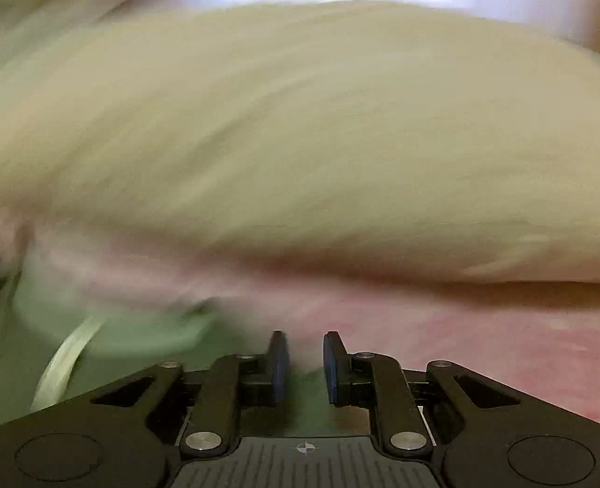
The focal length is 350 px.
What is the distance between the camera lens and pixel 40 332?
0.682ft

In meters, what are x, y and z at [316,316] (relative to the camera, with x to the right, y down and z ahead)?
(0.010, 0.045, 0.216)

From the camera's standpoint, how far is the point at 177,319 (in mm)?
214

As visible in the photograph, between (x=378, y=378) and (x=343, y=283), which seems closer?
(x=378, y=378)

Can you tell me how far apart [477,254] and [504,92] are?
0.454ft

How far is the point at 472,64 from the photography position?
265 millimetres

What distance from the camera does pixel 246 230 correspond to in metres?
0.228

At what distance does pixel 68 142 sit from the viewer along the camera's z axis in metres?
0.258

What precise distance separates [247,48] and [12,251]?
0.320 metres

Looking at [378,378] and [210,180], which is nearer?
[378,378]

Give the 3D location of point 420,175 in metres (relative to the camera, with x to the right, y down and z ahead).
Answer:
(0.071, -0.041, 0.196)

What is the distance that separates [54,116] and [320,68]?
0.271 meters

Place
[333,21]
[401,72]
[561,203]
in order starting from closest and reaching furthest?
[561,203], [401,72], [333,21]

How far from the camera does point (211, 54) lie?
310 millimetres

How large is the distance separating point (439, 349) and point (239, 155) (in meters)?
0.177

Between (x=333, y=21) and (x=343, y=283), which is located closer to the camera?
(x=343, y=283)

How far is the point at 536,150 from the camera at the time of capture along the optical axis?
7.31 inches

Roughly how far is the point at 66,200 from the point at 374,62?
0.294 m

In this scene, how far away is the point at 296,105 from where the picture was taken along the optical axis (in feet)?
0.750

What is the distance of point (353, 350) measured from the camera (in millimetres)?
198

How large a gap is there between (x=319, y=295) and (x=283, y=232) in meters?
0.047

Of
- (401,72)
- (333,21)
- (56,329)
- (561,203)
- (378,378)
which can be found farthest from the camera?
(333,21)

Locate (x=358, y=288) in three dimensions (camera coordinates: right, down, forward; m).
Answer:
(0.039, 0.030, 0.229)
